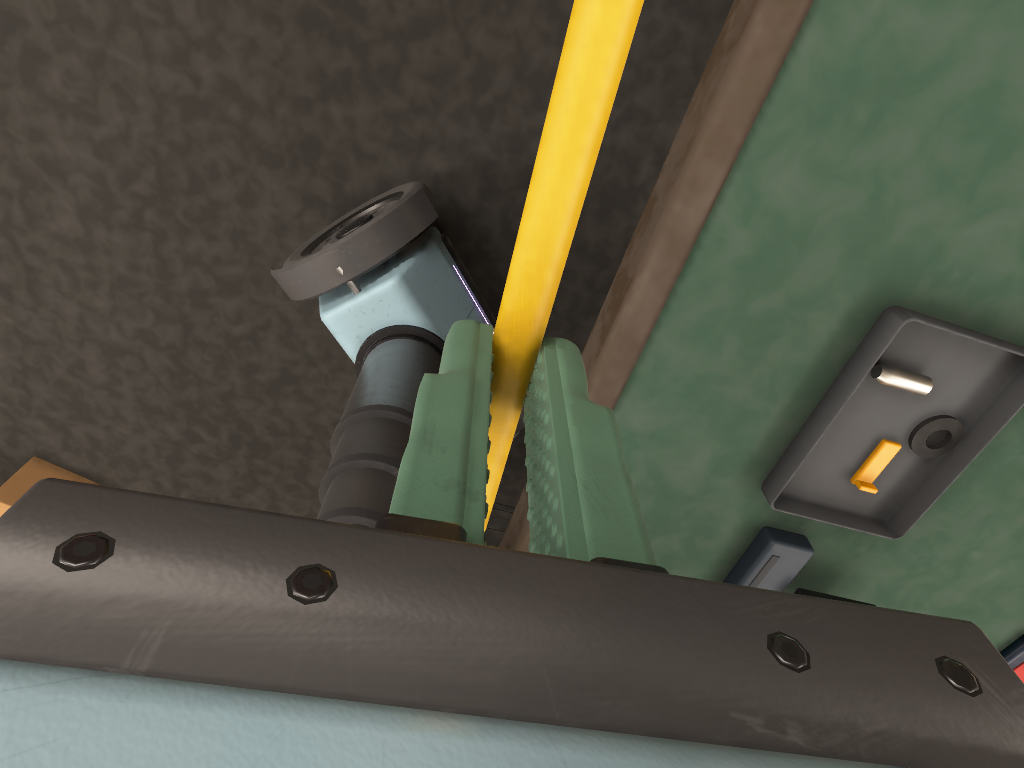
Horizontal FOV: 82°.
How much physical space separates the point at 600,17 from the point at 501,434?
0.10 meters

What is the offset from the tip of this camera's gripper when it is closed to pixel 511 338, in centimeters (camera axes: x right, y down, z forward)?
(0.1, -0.5, -1.4)

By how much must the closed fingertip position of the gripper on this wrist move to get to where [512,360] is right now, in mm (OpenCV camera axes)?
(1, 0, -11)

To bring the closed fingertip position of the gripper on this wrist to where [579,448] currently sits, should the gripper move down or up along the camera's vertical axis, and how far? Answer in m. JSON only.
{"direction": "down", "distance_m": 0.017}

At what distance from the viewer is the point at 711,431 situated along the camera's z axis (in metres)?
0.62

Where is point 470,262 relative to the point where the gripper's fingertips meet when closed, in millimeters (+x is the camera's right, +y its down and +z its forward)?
(-99, -285, 1255)

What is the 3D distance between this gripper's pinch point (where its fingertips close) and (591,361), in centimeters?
44.8

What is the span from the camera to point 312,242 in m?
1.24

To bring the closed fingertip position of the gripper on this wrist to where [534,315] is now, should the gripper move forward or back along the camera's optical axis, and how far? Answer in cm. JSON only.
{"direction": "back", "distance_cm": 1.8}

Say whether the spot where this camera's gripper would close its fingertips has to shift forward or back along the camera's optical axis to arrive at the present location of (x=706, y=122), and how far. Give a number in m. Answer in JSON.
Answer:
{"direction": "forward", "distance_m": 0.313}

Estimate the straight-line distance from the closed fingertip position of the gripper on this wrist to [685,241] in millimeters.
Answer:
407

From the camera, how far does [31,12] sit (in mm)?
1138

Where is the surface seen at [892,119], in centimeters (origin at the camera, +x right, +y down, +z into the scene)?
(30.2, -21.0, 46.6)

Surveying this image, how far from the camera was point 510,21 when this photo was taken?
45.40 inches

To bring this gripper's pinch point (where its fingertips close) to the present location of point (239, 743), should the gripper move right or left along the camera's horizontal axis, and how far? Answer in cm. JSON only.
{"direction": "left", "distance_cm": 1.9}

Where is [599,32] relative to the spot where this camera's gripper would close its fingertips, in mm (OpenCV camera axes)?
(16, -56, -50)

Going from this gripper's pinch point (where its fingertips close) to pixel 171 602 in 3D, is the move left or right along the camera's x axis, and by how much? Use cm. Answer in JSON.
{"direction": "left", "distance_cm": 2.9}

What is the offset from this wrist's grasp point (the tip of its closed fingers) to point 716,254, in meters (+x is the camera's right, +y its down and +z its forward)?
(0.183, -0.110, 0.370)
